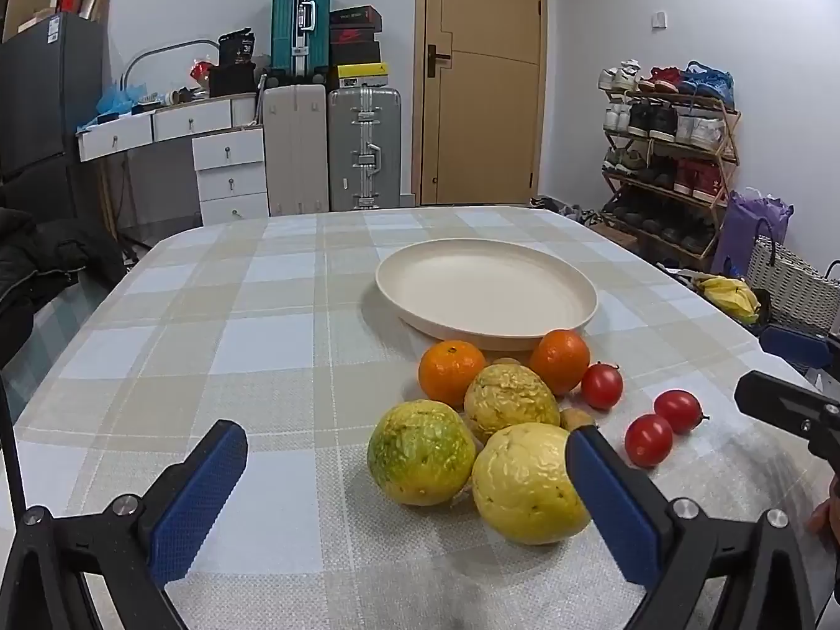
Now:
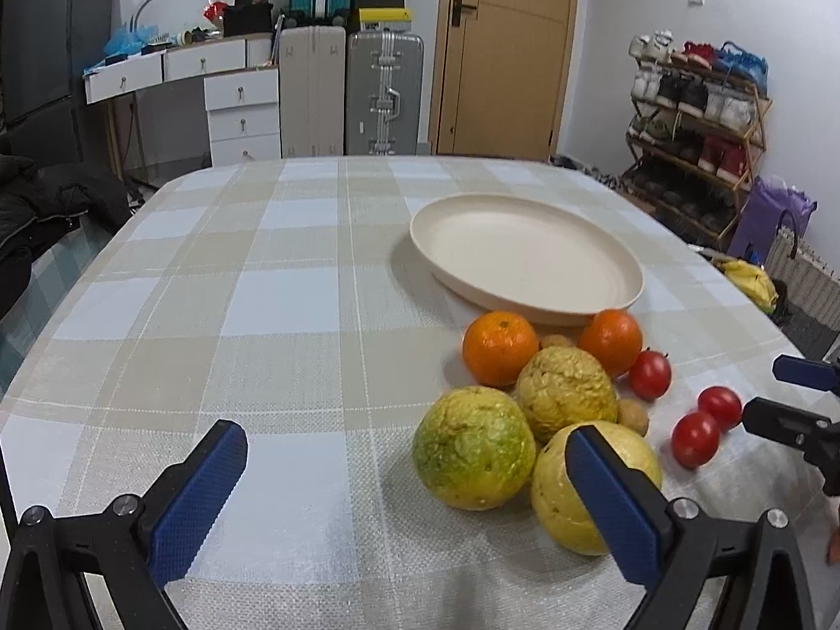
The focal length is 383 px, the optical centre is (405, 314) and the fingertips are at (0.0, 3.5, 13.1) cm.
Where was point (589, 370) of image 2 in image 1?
[524, 380]
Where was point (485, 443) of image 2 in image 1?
[421, 440]
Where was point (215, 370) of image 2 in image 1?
[204, 402]
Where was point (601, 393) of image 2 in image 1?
[537, 400]
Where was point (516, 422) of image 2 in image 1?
[451, 424]
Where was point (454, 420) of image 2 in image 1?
[396, 423]
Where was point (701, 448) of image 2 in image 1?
[654, 448]
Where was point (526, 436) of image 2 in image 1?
[463, 437]
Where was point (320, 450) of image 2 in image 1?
[292, 465]
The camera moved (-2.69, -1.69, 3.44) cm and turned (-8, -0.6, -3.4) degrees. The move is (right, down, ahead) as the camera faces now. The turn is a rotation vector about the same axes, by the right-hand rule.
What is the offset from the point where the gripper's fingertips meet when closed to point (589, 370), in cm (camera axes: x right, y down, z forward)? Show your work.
In image 1: (524, 380)
Lens distortion: too large to triangulate
Estimated depth ≈ 19.0 cm
Right of the camera ≈ 10.0 cm
Down from the camera ≈ 3.0 cm
From the fingertips = (right, down, depth) - fingertips = (10.0, 3.0, 19.0) - (0.0, 3.5, 13.1) = (10.0, -0.5, 5.9) cm
Between the fingers? no
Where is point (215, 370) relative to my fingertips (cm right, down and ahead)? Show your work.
In image 1: (204, 402)
Lens distortion: too large to triangulate
Estimated depth ≈ 24.3 cm
Right of the camera ≈ -13.3 cm
Down from the camera ≈ 3.9 cm
From the fingertips = (right, down, depth) - fingertips = (-13.3, 3.9, 24.3) - (0.0, 3.5, 13.1) = (-13.3, 0.4, 11.2) cm
Between the fingers? no
